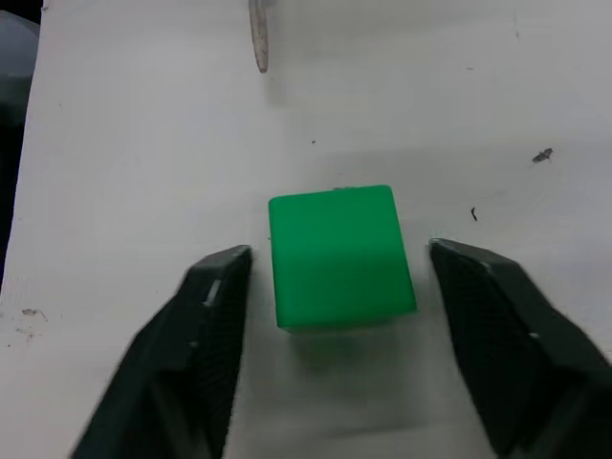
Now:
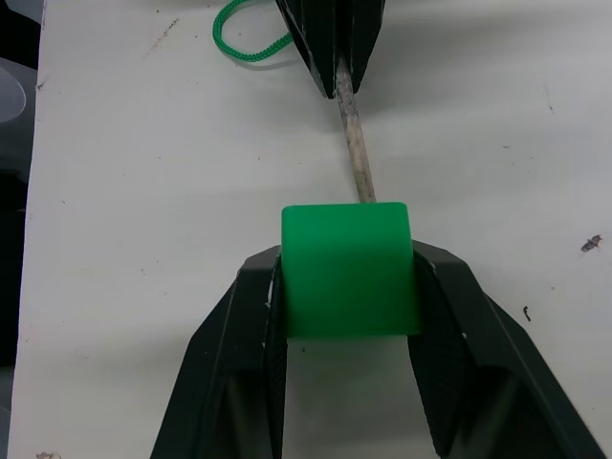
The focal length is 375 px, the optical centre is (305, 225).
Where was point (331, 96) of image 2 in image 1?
moved
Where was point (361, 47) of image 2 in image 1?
moved
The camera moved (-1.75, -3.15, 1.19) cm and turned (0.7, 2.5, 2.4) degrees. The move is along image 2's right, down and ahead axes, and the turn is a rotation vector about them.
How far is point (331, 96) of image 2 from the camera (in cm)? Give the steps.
In image 1: it moved, so can't triangulate
Depth by eye: about 10.1 cm
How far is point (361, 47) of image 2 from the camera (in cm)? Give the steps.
In image 1: it moved, so can't triangulate
Depth by eye: about 9.1 cm
